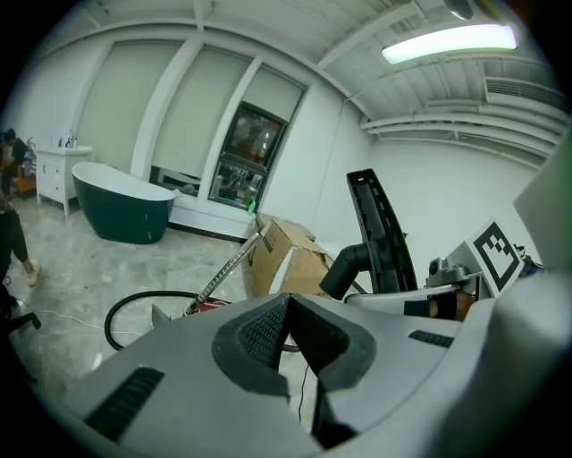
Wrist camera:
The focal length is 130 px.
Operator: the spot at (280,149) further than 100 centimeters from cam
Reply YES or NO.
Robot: YES
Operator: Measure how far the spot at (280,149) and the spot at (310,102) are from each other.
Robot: approximately 82 centimeters
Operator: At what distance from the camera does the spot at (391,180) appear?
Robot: approximately 171 centimeters
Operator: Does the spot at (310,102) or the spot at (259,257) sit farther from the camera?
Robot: the spot at (310,102)
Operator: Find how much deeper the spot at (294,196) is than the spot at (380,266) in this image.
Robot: approximately 176 centimeters
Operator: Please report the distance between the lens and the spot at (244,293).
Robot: approximately 111 centimeters
